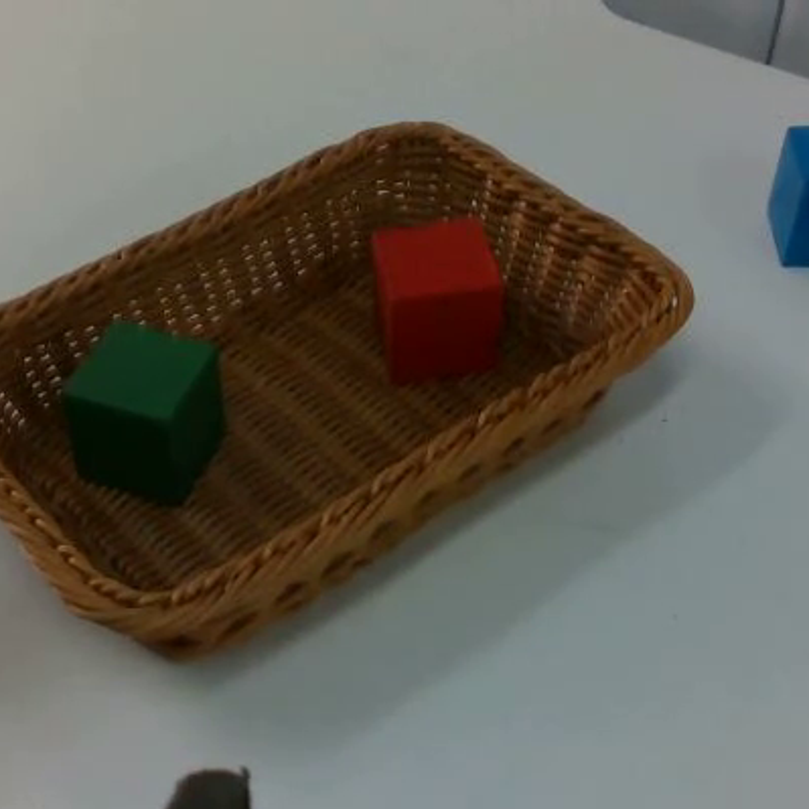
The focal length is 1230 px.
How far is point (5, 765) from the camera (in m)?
0.449
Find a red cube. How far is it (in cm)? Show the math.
Position in the image: (436, 272)
Edges: (430, 225), (452, 375)
Apparent size = √((452 − 430)² + (375 − 225)²) = 152 px
Physical size ≈ 6.8 cm
Depth = focal length × physical size ÷ apparent size = 1230 × 6.8 ÷ 152 = 55.0 cm
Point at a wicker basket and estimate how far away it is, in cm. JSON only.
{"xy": [337, 461], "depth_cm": 53.3}
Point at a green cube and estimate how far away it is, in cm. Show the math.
Position in the image: (144, 396)
Edges: (123, 489), (163, 336)
Apparent size = √((163 − 123)² + (489 − 336)²) = 158 px
Physical size ≈ 6.6 cm
Depth = focal length × physical size ÷ apparent size = 1230 × 6.6 ÷ 158 = 51.4 cm
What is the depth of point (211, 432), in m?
0.528
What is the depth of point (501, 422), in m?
0.468
